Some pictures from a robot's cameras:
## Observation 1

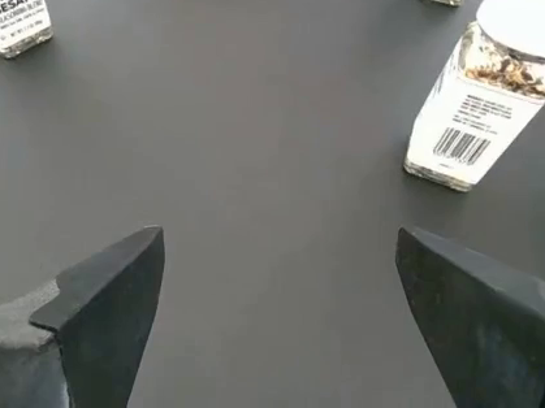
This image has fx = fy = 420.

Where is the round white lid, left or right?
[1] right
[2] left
[1]
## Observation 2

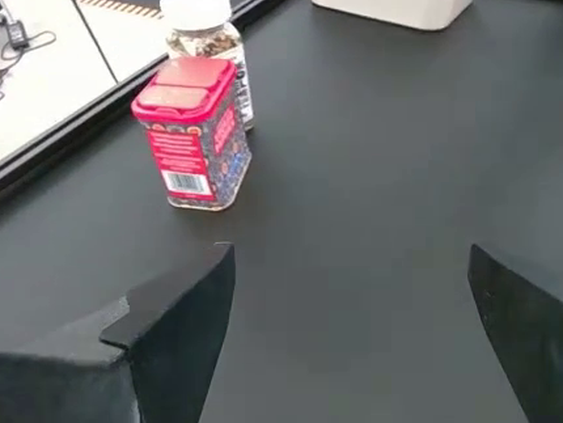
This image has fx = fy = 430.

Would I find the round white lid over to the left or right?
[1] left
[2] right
[1]
